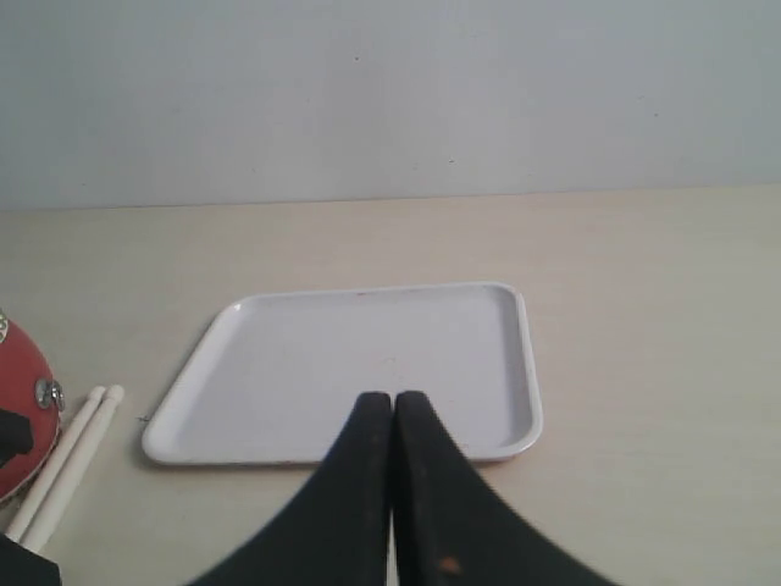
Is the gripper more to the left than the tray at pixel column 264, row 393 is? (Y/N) N
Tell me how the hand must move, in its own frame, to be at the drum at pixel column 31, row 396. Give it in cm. The TCP reaches the drum at pixel column 31, row 396 after a tool-frame translation of 23.1 cm to the left, 14.2 cm down and 24.4 cm forward.
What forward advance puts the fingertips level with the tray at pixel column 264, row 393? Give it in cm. The fingertips would come level with the tray at pixel column 264, row 393 after a forward move of 27.9 cm.
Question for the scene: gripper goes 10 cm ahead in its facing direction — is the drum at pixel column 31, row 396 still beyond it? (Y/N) Y
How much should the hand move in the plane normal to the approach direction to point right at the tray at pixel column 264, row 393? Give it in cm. The in-plane displacement from the gripper axis to the tray at pixel column 264, row 393 amounts to 8.8 cm to the left and 16.4 cm down.
